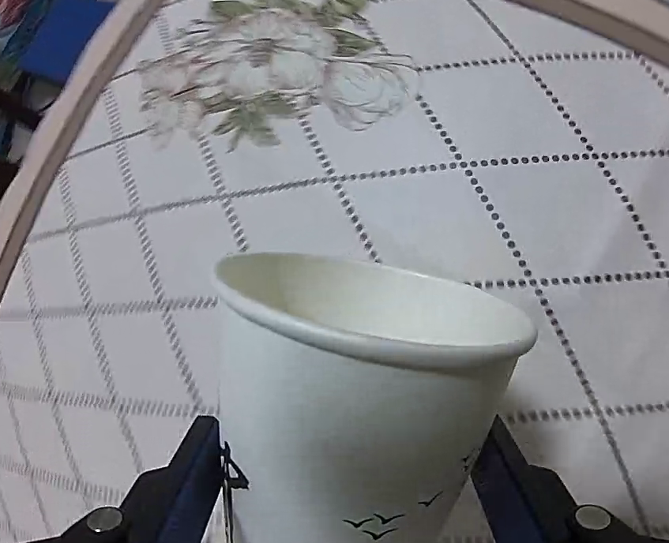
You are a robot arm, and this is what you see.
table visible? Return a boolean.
true

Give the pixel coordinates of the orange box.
I can't spot any orange box.

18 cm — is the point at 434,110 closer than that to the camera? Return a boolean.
false

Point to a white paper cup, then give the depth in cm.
351,447, 7.9 cm

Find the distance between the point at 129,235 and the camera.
27.3 cm

